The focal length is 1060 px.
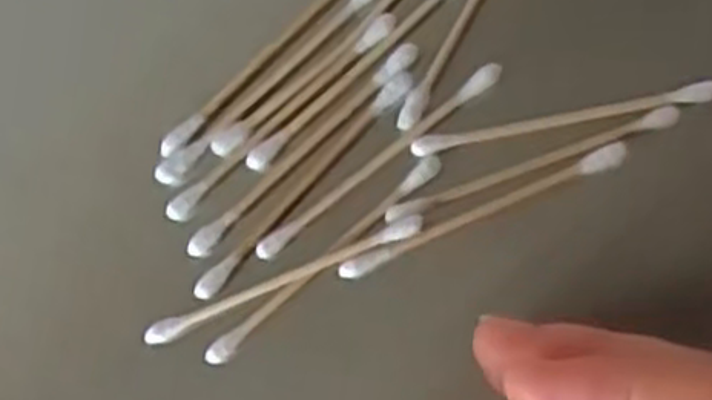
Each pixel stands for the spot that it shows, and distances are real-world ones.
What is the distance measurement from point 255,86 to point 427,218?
5.4cm

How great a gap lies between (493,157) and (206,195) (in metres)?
0.070

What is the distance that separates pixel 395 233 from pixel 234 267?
4.1 centimetres

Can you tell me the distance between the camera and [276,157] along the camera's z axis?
261 mm

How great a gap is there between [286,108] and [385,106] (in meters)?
0.025

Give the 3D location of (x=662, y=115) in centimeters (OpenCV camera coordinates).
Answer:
(7.1, -2.0, 24.1)

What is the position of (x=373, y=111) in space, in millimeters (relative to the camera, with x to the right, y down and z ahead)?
(5, -21, 258)

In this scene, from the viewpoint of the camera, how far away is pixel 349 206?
258 millimetres

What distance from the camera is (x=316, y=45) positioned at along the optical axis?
0.263 metres

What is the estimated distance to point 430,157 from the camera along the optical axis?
0.829 feet

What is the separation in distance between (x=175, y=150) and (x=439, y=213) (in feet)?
0.221

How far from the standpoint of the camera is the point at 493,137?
0.828ft

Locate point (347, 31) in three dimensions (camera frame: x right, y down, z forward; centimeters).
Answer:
(-0.2, -4.1, 26.2)

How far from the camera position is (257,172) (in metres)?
0.262

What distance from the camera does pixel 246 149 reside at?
26.2cm

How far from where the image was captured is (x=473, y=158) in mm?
253

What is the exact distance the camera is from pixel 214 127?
26.6 centimetres
